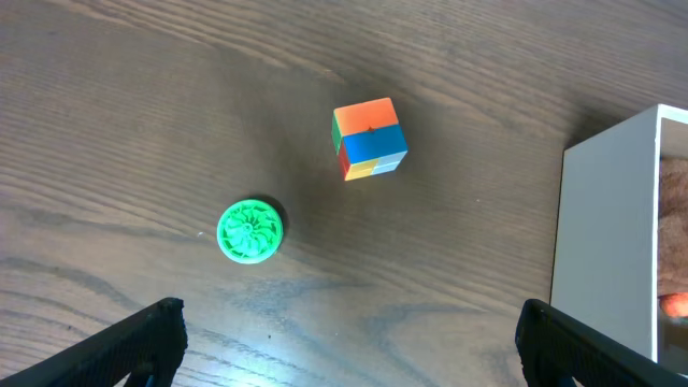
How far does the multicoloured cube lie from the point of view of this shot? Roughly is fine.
Looks like 0.28 metres.
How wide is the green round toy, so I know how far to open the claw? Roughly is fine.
Roughly 0.05 metres.
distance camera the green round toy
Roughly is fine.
Its depth is about 0.28 metres.
